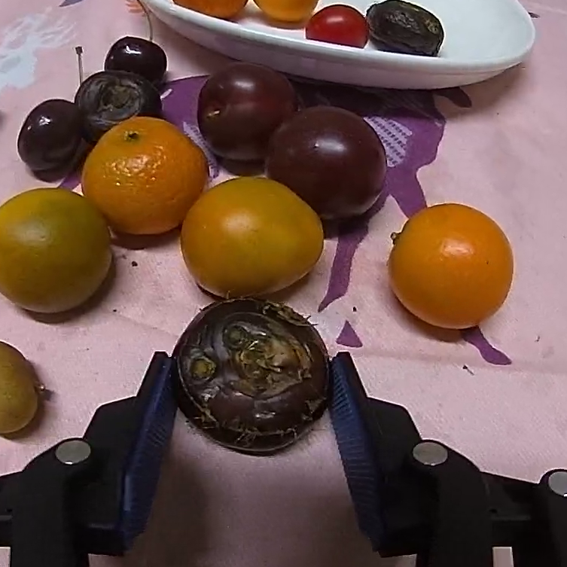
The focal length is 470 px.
Prompt: Moving rightward in the image from the orange @ 451,263, is the gripper heading away from or toward the mandarin @ 144,175?
Response: Away from

Prompt: Which side edge of the image is the dark wrinkled fruit @ 403,28 close to, right or left?
Response: Right

Prompt: After turning the picture upside down, would the yellow-orange fruit @ 251,237 end up nearer the top edge than the dark wrinkled fruit @ 403,28?
Response: Yes

Prompt: Assuming they are the same real size, which would fill more of this camera's frame, the dark wrinkled fruit @ 403,28 or the mandarin @ 144,175?
Response: The mandarin

Prompt: If this photo were converted to a disparity image with closer points shown lighter, which would be darker, the red cherry tomato @ 336,26 or the orange @ 451,263?
Response: The red cherry tomato

Prompt: Counting pixel rows from the top of the image, which of the red cherry tomato @ 336,26 or the mandarin @ 144,175 has the lower row index?
Response: The red cherry tomato

